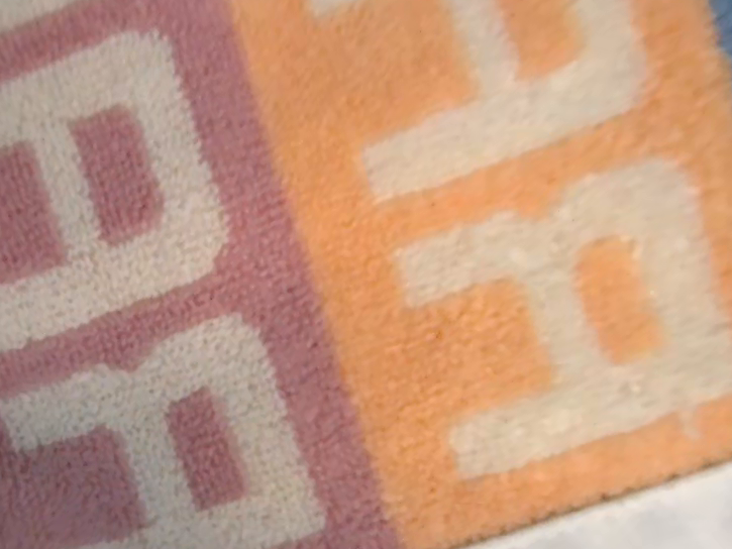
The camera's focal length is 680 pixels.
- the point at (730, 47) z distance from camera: 11.4 cm
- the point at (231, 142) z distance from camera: 9.7 cm
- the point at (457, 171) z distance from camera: 10.4 cm
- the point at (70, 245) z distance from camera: 9.1 cm
